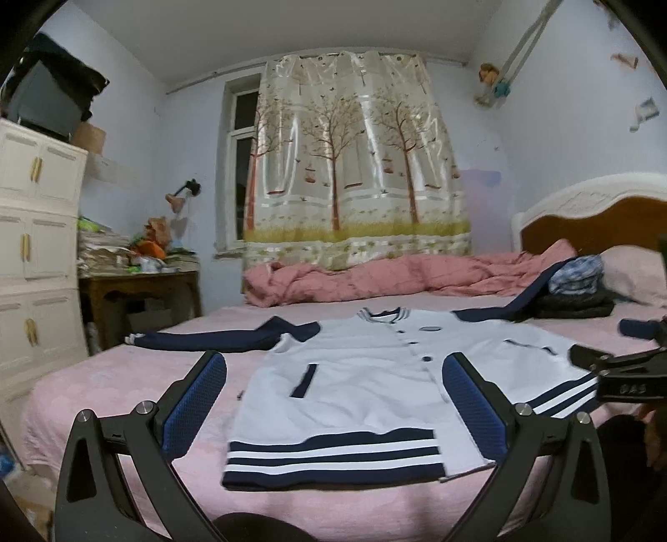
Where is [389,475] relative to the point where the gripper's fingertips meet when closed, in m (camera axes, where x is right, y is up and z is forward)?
(0.048, -0.126, 0.030)

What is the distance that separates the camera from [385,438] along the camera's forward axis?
0.664 feet

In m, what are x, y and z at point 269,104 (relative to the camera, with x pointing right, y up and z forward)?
(-0.456, 1.279, 1.533)

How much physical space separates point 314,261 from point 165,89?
7.793 feet

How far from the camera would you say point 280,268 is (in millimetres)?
1429

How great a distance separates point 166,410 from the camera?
63mm

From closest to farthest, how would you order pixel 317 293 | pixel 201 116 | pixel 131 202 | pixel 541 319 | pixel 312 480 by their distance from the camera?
pixel 312 480 → pixel 541 319 → pixel 317 293 → pixel 131 202 → pixel 201 116

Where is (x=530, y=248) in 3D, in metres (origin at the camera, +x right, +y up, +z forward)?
(1.368, 0.208, 1.376)

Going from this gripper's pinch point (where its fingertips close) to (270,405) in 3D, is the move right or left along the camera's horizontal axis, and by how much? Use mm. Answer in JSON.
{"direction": "left", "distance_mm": 76}

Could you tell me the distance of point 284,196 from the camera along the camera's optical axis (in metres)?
1.552

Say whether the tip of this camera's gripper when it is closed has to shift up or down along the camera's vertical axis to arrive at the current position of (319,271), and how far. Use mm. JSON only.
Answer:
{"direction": "up", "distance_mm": 75}

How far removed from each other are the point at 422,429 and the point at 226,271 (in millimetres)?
1713

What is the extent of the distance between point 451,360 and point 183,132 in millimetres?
2437

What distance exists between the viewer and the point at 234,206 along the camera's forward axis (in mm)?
1849

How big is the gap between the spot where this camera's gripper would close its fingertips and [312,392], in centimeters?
23.5

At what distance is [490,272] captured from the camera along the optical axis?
1042 millimetres

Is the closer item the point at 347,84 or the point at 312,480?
the point at 312,480

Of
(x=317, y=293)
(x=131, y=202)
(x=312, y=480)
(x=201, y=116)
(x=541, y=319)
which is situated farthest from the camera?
(x=201, y=116)

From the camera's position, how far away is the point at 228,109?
178.0 cm

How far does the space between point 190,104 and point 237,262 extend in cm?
160.2

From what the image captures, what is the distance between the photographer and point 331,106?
5.390 ft

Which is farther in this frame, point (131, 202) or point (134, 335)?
point (131, 202)

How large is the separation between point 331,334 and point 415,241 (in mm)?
1104

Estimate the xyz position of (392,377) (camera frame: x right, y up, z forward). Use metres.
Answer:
(0.089, -0.146, 0.353)

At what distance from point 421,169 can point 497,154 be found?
0.765 metres

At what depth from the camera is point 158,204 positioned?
66.54 inches

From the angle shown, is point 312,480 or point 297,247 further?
point 297,247
